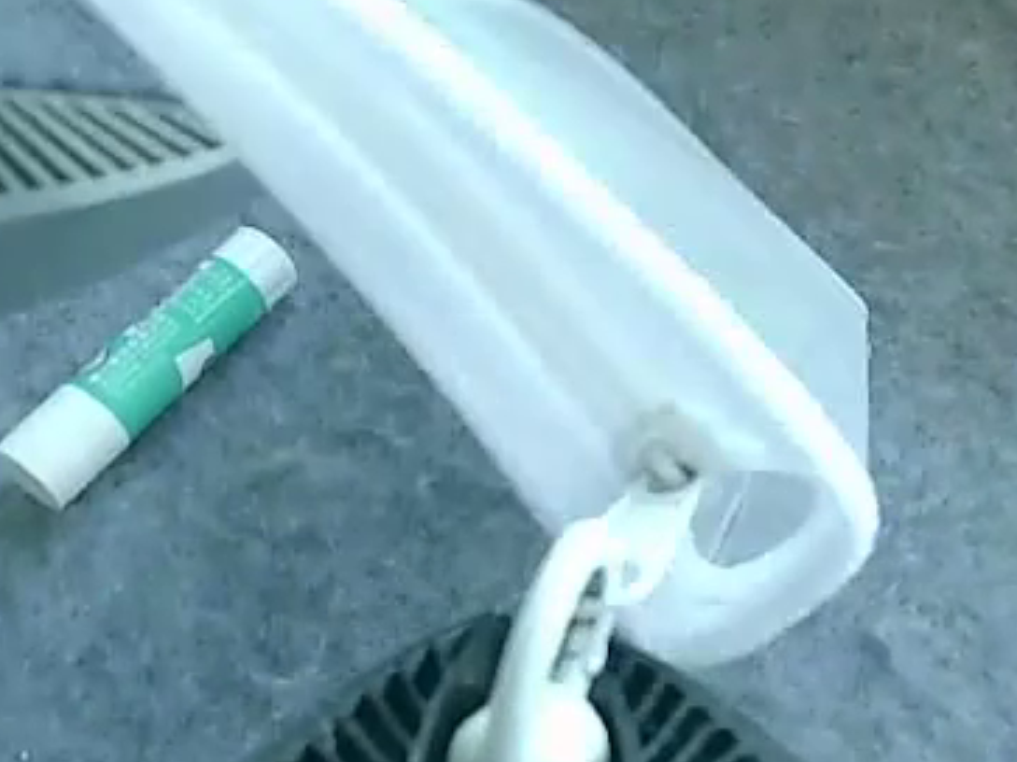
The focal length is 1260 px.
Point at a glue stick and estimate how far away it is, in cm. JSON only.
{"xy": [152, 371], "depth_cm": 29.4}
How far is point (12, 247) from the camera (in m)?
0.14
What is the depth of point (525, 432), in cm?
12.7
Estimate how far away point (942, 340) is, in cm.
33.5
